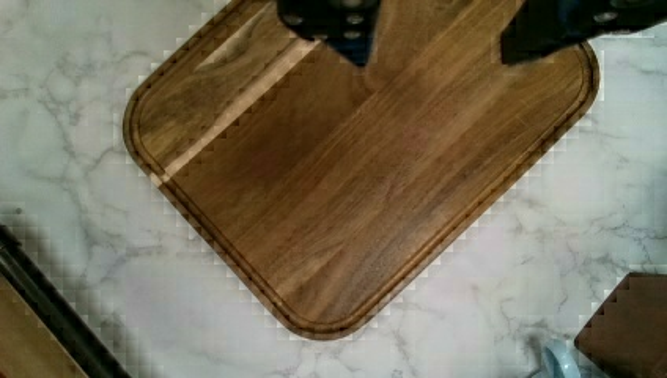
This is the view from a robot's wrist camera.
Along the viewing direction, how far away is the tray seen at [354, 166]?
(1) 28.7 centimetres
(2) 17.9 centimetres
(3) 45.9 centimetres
3
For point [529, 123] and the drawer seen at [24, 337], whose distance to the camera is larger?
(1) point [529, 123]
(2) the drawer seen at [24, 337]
1
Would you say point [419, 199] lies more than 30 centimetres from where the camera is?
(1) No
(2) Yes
2
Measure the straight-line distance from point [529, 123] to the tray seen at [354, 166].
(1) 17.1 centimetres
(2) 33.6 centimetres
1
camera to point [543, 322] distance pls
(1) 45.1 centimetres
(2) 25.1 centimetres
1
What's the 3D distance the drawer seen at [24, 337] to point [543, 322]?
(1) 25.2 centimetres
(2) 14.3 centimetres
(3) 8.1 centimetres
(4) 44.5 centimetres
4
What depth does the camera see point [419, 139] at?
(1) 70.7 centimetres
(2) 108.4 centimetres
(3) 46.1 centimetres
3
